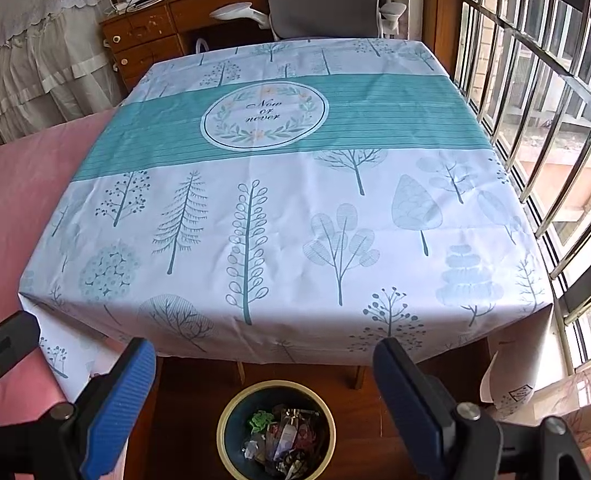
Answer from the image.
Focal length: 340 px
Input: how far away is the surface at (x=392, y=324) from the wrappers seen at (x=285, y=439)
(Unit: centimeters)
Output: 54.7 cm
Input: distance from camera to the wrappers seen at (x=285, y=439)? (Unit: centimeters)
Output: 68.2 cm
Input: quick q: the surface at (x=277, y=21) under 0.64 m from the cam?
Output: nope
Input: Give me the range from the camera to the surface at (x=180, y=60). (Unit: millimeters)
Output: 707 mm
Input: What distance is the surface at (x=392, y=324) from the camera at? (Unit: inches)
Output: 12.0 in
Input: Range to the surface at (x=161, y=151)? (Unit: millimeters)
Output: 477 mm
